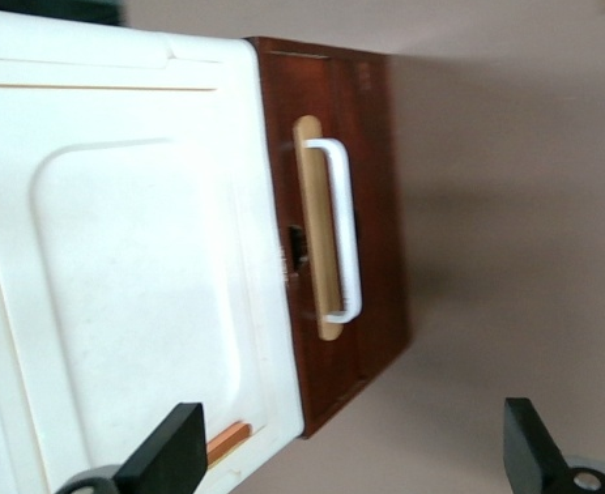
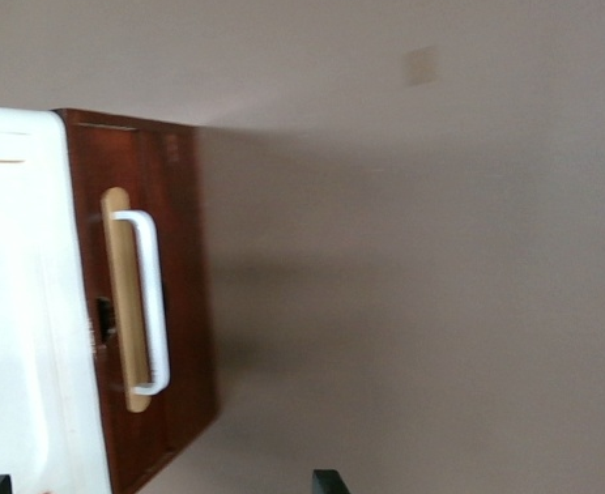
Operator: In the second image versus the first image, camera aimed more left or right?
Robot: right
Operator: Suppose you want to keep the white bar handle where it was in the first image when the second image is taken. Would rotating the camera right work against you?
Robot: yes
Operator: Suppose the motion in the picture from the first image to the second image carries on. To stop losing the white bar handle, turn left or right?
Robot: left
